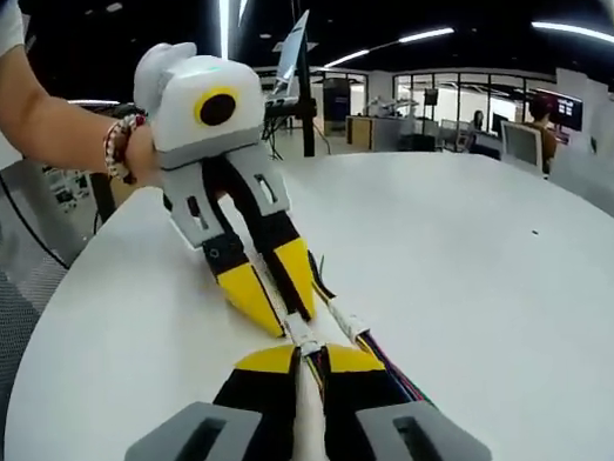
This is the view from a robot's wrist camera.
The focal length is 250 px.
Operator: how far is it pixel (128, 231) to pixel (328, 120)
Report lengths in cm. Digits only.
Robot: 587.8
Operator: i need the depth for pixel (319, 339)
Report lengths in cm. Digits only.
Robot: 13.6
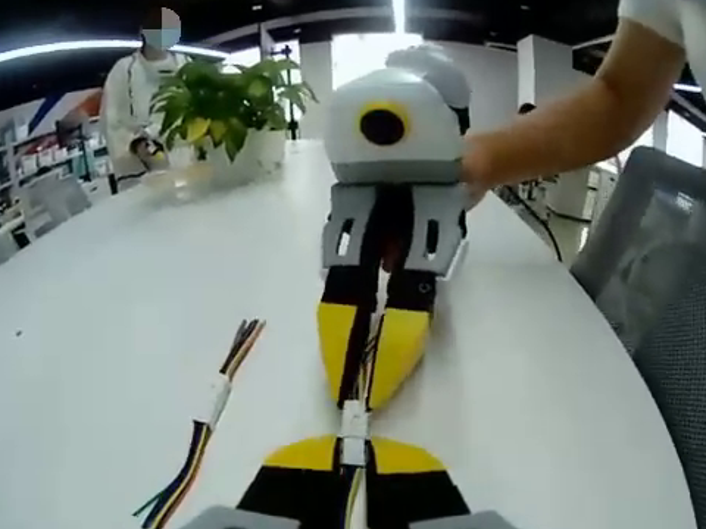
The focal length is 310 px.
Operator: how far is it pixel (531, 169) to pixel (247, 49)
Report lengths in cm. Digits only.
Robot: 654.5
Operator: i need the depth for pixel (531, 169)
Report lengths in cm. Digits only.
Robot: 25.3
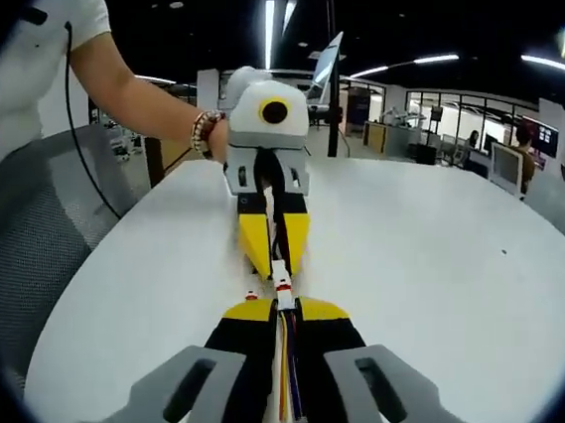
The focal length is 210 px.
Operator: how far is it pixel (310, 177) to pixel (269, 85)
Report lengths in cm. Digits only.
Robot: 28.3
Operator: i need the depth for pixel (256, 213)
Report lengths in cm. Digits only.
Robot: 16.2
